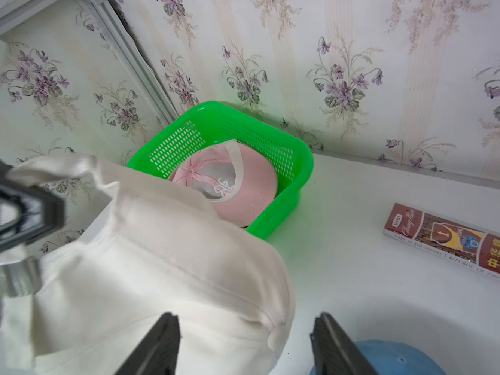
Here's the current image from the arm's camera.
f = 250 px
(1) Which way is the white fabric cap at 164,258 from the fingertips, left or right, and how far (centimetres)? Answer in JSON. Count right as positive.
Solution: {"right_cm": -4}
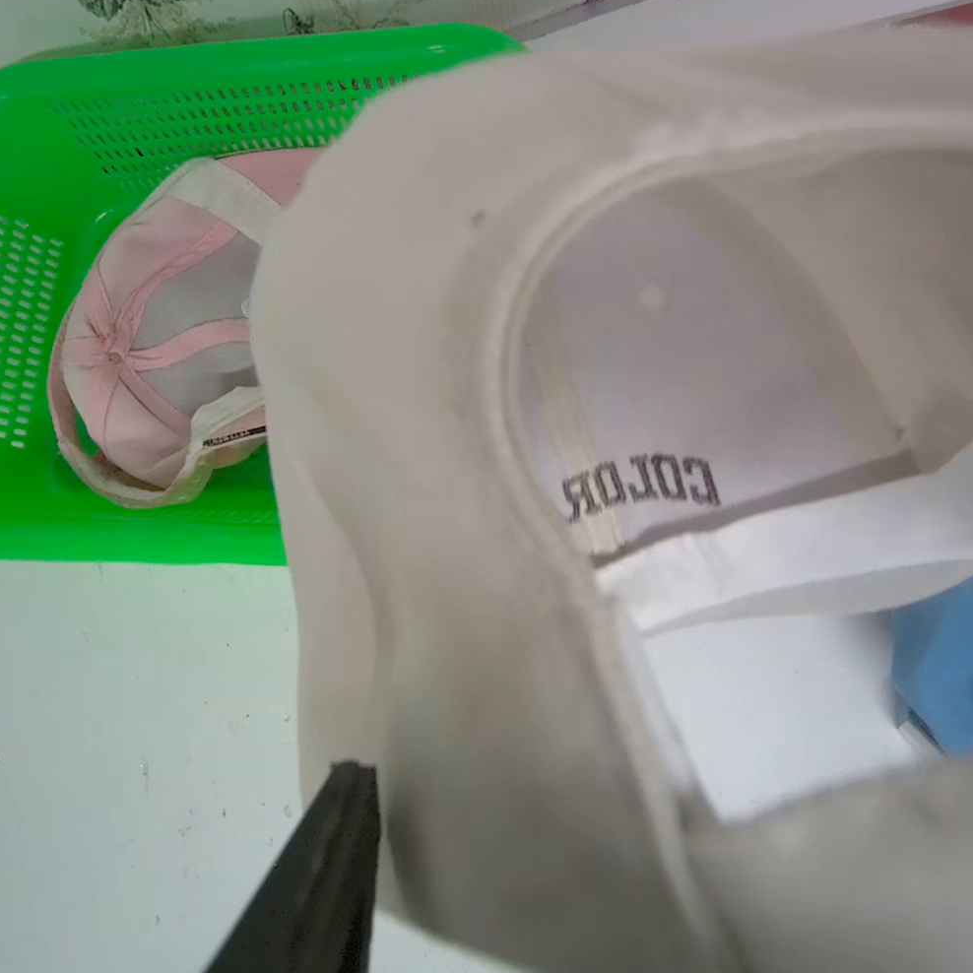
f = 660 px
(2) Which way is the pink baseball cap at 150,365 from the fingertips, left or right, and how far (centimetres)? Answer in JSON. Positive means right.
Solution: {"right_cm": -21}
